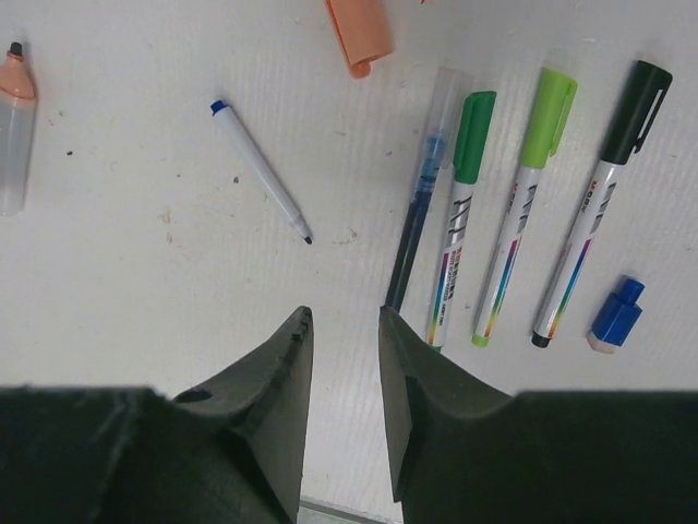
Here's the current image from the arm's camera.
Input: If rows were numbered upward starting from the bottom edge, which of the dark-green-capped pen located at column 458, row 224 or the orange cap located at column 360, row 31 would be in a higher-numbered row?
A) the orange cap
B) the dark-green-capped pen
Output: A)
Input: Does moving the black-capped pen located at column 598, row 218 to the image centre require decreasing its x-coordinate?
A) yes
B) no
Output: A)
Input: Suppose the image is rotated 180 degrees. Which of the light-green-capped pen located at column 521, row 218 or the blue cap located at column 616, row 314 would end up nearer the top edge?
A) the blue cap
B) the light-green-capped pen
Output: A)
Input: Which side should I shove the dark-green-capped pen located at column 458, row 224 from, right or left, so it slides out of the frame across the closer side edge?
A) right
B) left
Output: B)
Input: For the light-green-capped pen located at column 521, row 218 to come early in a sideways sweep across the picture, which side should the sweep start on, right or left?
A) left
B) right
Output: B)
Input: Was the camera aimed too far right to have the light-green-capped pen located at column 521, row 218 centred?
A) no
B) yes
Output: A)
